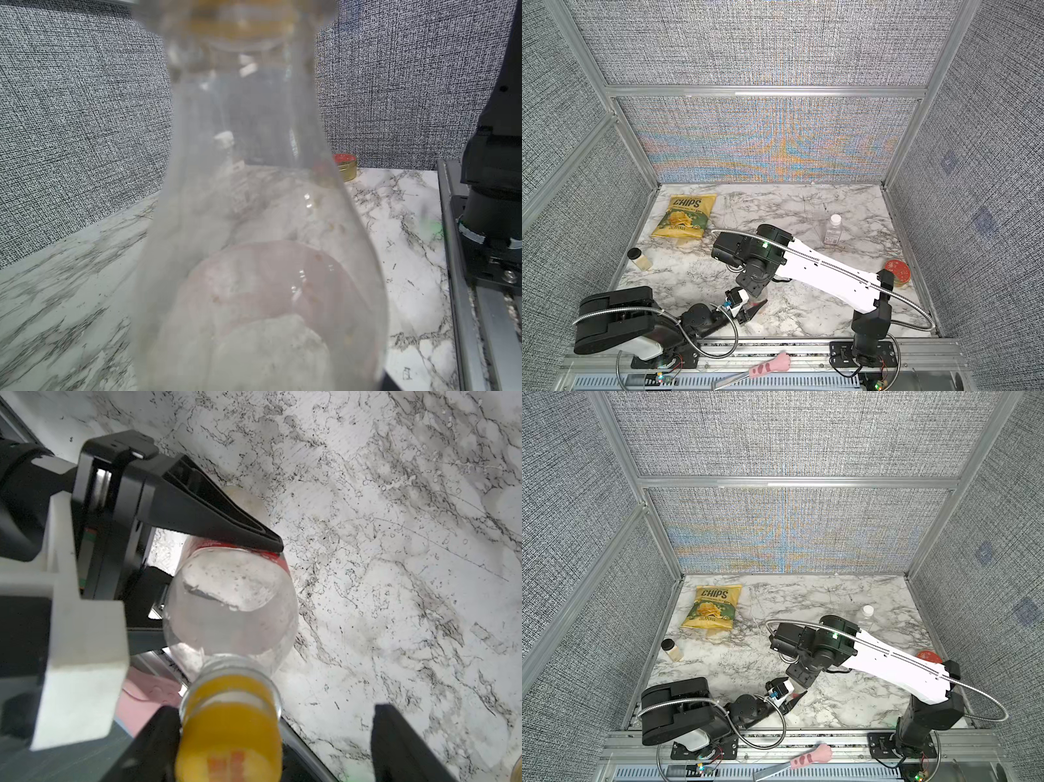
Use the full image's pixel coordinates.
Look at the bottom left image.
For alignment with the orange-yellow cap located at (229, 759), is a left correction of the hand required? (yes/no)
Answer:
yes
